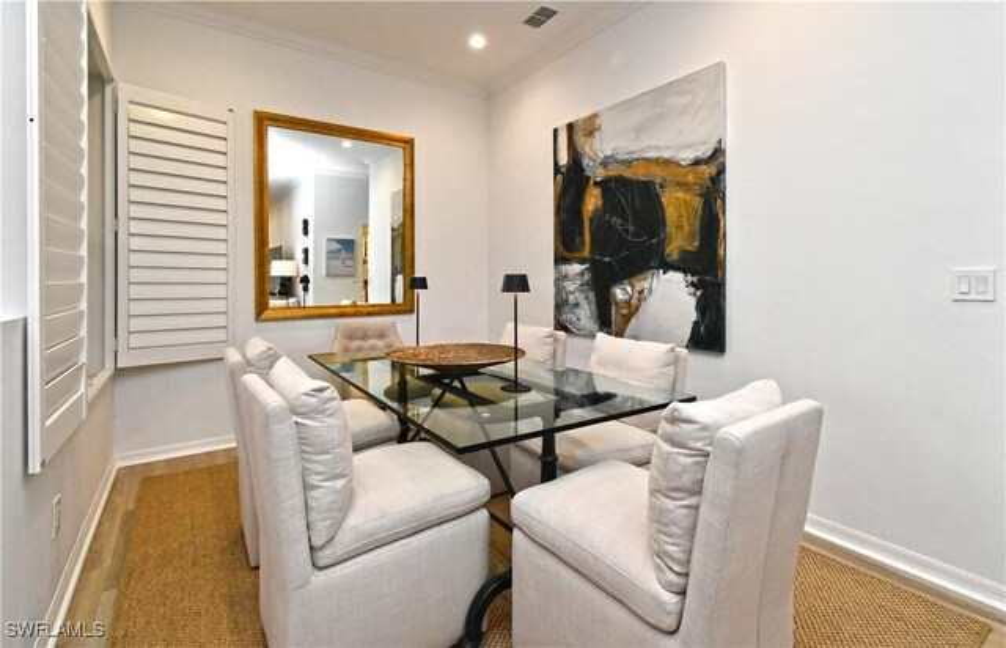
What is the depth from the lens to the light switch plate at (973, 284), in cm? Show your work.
Opposite edges: (950, 284), (995, 284)
Real size across the view ≈ 16.9 cm
Size in the image = 995 - 950 = 45 px
Focal length ≈ 500 px
Depth = focal length · real size / size in the image = 500 · 16.9 / 45 = 187.8 cm
